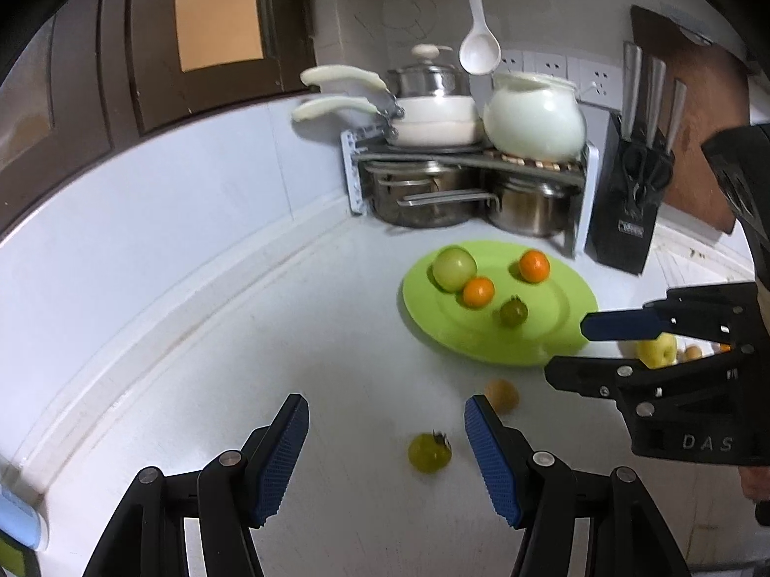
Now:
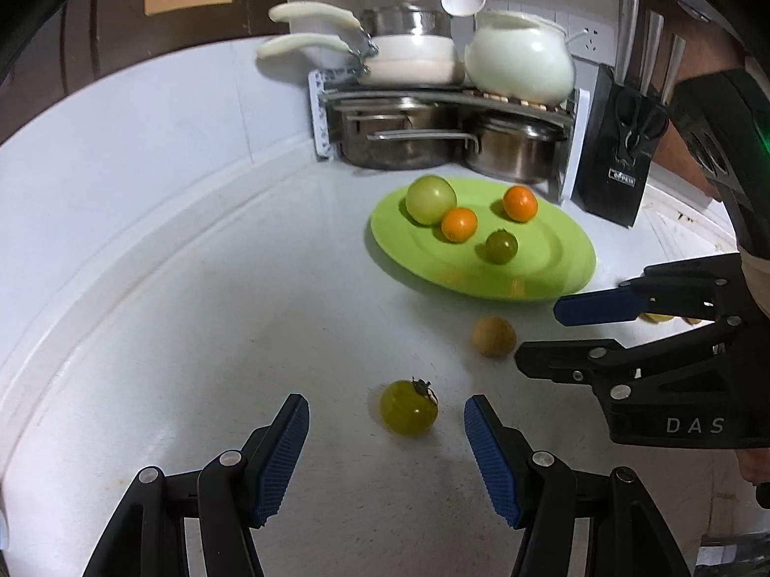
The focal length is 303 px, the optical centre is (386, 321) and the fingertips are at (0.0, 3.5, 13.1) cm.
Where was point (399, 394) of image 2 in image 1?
[422, 443]
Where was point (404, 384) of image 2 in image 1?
[427, 436]
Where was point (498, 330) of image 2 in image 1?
[505, 391]
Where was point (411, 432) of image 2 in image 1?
[430, 471]
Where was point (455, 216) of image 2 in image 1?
[474, 285]
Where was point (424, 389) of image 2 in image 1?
[442, 440]
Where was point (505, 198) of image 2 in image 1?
[521, 262]
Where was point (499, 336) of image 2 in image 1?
[506, 396]
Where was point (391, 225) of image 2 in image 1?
[419, 291]
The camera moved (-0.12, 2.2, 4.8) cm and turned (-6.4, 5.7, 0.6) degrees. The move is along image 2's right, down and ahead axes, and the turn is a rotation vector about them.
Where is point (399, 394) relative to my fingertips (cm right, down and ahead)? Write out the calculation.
Match in image 1: (422, 443)
Lens distortion: too large to triangulate
Estimated depth ≈ 14.6 cm
Right of the camera = (x − centre x) × depth ÷ focal length = (399 − 386) × 14.6 ÷ 303 = 0.6 cm
Down from the camera = (y − centre y) × depth ÷ focal length = (394 − 321) × 14.6 ÷ 303 = 3.5 cm
From the fingertips = (right, down, depth) − fingertips = (0.6, 3.5, 14.6) − (0.0, 3.5, 13.1) = (0.6, 0.0, 1.5) cm
Between the fingers? maybe
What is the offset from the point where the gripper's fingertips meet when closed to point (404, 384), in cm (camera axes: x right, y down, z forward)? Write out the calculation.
Match in image 1: (427, 436)
Lens distortion: too large to triangulate
Estimated depth ≈ 15.0 cm
Right of the camera = (x − centre x) × depth ÷ focal length = (404 − 386) × 15.0 ÷ 303 = 0.9 cm
Down from the camera = (y − centre y) × depth ÷ focal length = (384 − 321) × 15.0 ÷ 303 = 3.1 cm
From the fingertips = (right, down, depth) − fingertips = (0.9, 3.1, 15.0) − (0.0, 3.5, 13.1) = (0.9, -0.4, 1.9) cm
Between the fingers? no
